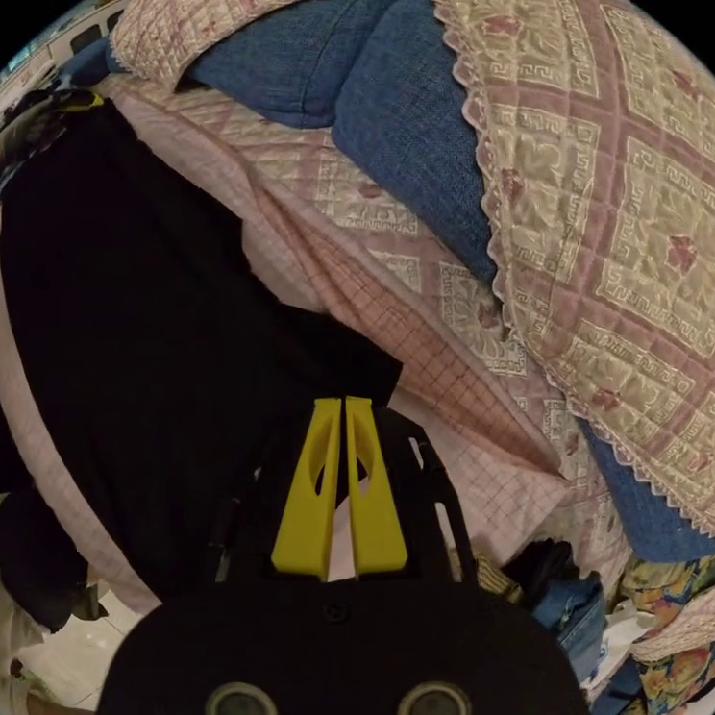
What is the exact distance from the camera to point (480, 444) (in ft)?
0.98

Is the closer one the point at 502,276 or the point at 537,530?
the point at 502,276

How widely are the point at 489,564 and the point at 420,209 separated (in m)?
0.45

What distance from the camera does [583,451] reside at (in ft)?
1.13

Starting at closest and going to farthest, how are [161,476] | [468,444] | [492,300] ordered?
[161,476], [468,444], [492,300]

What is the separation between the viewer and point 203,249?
0.911 ft

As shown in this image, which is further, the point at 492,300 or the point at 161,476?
the point at 492,300

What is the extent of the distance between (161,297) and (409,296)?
29.5cm

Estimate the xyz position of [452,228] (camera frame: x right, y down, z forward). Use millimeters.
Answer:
(106, -150, 284)

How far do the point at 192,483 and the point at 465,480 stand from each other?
315 mm

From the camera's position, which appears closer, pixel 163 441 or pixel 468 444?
pixel 163 441

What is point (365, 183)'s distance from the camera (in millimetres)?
360

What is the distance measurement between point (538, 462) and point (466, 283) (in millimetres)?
263

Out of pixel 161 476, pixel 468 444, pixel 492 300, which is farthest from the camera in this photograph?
pixel 492 300

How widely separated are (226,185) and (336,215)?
163 millimetres

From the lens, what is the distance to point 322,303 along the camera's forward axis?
0.30 meters

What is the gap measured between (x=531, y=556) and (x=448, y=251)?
0.47m

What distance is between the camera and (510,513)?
0.943ft

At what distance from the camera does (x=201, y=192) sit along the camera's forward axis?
297 millimetres

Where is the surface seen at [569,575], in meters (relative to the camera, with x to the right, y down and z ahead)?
(0.292, 0.274, 0.213)

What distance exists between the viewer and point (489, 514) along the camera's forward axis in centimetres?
28.5

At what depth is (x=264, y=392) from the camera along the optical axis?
263mm

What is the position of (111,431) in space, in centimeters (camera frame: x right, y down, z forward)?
(-28.2, 7.1, 22.3)
